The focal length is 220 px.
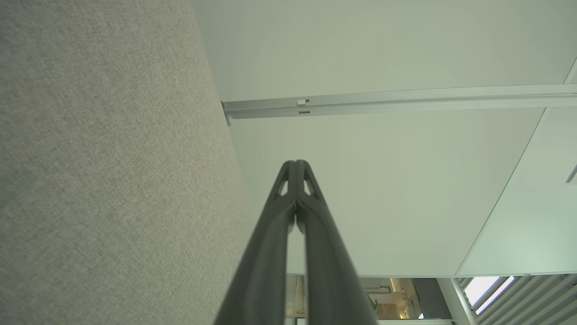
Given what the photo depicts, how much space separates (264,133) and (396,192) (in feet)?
1.731

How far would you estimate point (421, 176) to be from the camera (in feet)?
2.524

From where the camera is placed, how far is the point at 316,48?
0.574 m

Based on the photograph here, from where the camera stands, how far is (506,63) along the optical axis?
54.3cm

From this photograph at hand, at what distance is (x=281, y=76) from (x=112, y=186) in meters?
0.537

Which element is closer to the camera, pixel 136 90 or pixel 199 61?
pixel 136 90

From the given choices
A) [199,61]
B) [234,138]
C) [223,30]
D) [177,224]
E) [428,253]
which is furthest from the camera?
[428,253]

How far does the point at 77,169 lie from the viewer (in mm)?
130

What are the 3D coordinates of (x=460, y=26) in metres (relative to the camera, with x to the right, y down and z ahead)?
(0.409, -0.308, 0.513)

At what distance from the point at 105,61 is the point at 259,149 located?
0.622 metres

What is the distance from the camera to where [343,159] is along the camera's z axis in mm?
758

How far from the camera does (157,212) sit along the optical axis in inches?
7.70

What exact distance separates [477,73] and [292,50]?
0.491 m

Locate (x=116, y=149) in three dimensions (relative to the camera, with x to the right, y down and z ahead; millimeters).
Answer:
(-126, -4, 156)

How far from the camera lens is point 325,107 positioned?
0.656m

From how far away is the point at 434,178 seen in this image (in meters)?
0.769

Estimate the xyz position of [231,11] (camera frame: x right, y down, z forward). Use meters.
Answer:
(-0.147, -0.359, 0.544)

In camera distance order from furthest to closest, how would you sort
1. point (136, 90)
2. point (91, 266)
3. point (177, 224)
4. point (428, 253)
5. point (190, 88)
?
point (428, 253)
point (190, 88)
point (177, 224)
point (136, 90)
point (91, 266)

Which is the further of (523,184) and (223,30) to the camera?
(523,184)

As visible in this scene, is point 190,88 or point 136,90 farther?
point 190,88

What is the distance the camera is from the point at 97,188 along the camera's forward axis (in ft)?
0.468

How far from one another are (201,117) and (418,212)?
886 mm

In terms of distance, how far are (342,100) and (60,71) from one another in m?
0.606
